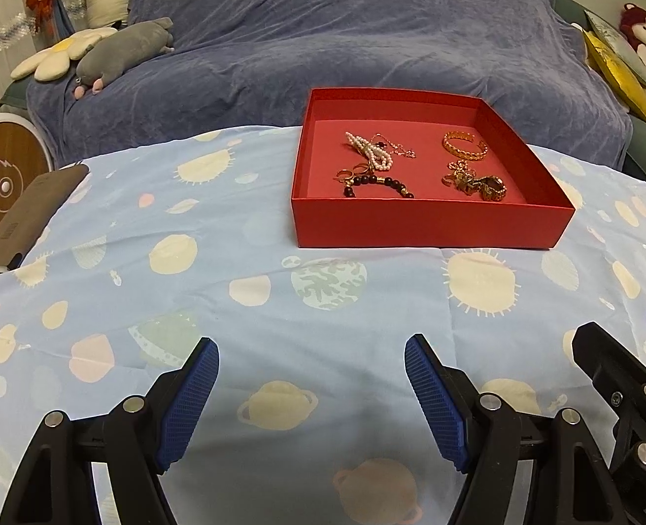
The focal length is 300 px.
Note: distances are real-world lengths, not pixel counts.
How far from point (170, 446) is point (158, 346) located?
0.469ft

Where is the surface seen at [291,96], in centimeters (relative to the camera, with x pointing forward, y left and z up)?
(70.8, 7.9, 43.0)

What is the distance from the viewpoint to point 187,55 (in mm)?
784

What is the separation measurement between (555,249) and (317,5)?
1103 millimetres

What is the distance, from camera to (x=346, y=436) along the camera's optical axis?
151mm

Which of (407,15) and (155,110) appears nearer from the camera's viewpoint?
(155,110)

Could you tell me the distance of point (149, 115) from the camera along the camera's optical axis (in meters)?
0.722

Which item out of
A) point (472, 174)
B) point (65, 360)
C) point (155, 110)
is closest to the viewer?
point (65, 360)

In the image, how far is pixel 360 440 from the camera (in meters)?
0.149

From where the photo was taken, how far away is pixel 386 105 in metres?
0.366

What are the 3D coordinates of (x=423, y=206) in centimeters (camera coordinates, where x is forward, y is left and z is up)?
(20.4, -7.0, 3.9)

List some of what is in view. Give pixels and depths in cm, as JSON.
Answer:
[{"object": "cloth", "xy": [262, 253], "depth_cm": 23.9}]

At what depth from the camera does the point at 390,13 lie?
0.811 meters

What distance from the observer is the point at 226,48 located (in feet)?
2.665

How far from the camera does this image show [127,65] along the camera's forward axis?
2.482ft

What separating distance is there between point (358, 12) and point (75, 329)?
1189 mm

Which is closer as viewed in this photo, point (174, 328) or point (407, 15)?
point (174, 328)

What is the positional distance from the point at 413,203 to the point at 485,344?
0.110 metres
